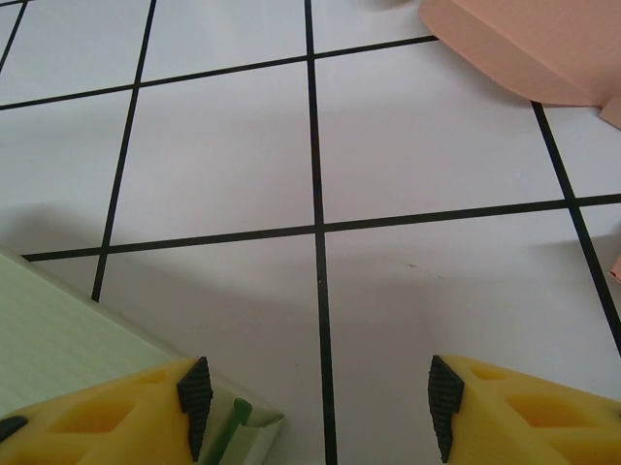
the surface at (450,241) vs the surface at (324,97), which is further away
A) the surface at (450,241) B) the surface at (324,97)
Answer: B) the surface at (324,97)
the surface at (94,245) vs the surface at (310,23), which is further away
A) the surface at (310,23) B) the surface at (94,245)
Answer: A) the surface at (310,23)
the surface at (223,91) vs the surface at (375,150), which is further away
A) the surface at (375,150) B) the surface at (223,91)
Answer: B) the surface at (223,91)
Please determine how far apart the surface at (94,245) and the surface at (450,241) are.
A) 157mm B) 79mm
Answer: A) 157mm
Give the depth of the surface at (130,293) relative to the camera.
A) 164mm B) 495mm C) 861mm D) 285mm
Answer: A) 164mm
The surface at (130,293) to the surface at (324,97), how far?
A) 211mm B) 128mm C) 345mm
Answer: B) 128mm
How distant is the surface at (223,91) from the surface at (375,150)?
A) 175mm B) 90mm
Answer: B) 90mm
